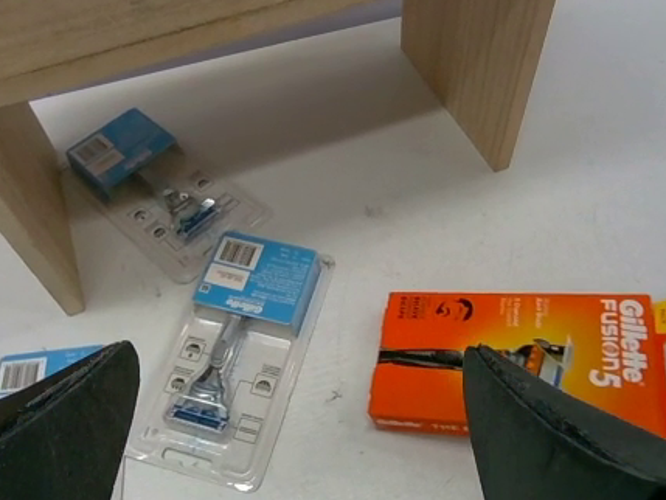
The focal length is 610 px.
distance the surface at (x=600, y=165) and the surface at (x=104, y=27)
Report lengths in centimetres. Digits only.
42.3
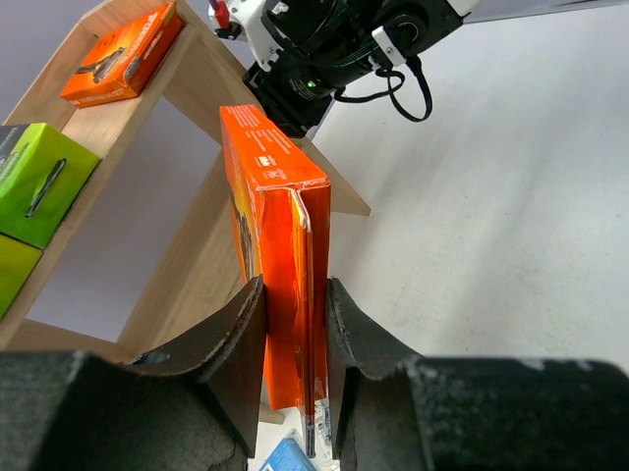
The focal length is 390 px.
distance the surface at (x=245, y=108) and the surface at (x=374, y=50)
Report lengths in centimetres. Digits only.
16.0
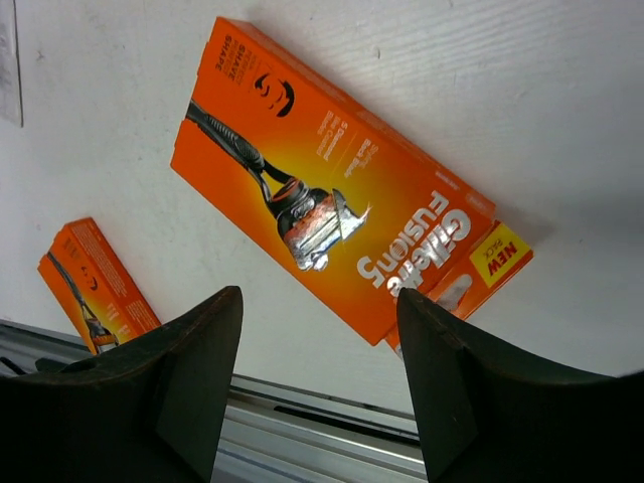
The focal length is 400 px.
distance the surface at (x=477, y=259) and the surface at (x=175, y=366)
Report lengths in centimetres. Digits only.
15.3
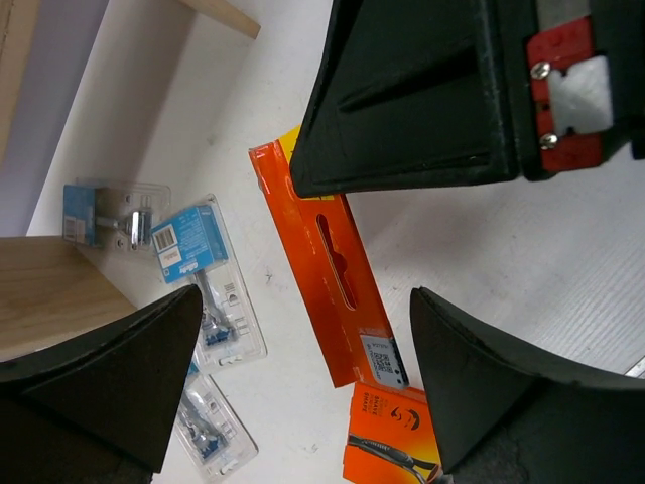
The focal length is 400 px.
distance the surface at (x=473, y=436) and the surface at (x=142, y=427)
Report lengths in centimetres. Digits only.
8.1
